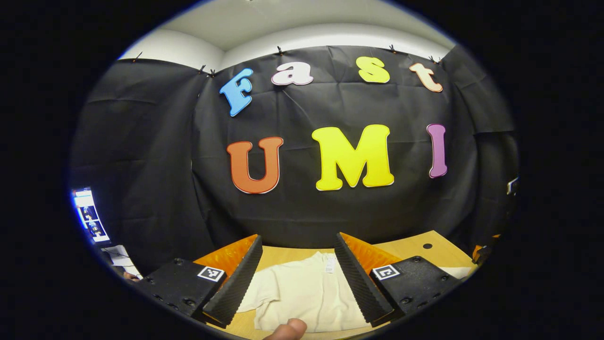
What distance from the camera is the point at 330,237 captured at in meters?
0.634

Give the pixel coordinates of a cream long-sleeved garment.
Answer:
(302, 295)

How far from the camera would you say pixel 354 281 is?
7.4 centimetres

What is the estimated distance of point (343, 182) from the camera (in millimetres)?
600

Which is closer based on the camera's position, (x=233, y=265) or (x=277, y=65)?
(x=233, y=265)

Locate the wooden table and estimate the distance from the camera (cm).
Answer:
[410, 245], 49.1 cm

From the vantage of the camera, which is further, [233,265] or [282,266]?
[282,266]

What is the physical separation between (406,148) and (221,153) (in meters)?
0.908

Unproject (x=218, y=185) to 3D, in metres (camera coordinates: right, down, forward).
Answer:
(-0.433, 0.073, 0.702)

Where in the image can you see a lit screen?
[89,215]

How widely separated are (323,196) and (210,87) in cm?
109.2

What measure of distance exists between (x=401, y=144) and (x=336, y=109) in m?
0.340

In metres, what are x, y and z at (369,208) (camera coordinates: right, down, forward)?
(0.291, 0.173, 0.588)

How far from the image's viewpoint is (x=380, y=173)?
0.568 metres

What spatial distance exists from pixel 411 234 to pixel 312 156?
2.273 ft

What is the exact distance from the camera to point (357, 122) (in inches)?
22.92

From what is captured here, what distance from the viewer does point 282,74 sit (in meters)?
0.658

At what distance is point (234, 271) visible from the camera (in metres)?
0.071

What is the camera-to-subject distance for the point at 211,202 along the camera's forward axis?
2.387 feet
